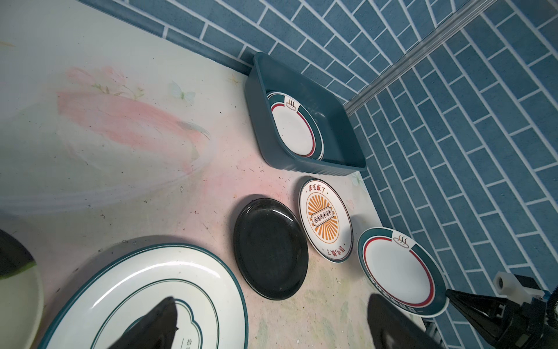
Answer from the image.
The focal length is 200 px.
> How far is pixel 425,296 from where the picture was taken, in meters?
0.380 meters
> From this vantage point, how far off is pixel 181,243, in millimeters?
232 millimeters
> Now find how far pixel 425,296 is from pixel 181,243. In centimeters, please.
45.4 centimeters
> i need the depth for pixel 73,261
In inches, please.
7.3 inches
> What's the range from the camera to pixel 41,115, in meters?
0.213 meters
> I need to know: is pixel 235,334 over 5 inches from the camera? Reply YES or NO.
YES
